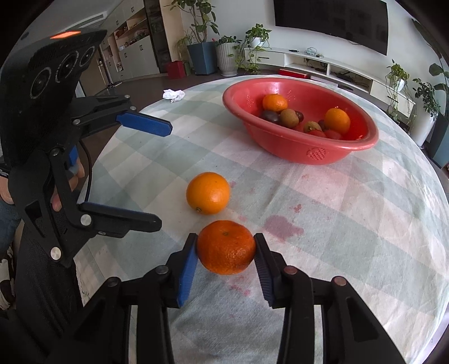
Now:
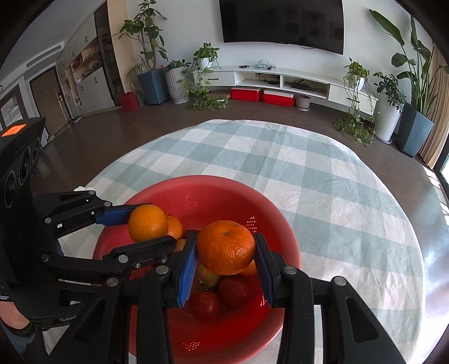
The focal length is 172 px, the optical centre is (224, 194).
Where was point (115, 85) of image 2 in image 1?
[161, 54]
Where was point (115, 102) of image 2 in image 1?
[160, 70]
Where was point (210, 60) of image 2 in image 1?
[261, 40]
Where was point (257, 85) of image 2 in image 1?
[305, 69]
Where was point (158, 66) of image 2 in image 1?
[209, 39]
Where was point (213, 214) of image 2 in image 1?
[307, 105]
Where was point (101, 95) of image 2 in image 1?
[146, 62]
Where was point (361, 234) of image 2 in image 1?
[400, 153]
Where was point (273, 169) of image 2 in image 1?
hidden
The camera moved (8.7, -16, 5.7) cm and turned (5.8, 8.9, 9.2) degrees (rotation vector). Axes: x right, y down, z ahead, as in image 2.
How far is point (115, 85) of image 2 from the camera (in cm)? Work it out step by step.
Match in image 1: (161, 54)
Lens distortion: too large to triangulate
Depth ≈ 215.6 cm
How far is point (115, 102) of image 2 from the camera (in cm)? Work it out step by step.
Match in image 1: (160, 70)
Lens distortion: too large to triangulate
Depth ≈ 245.9 cm
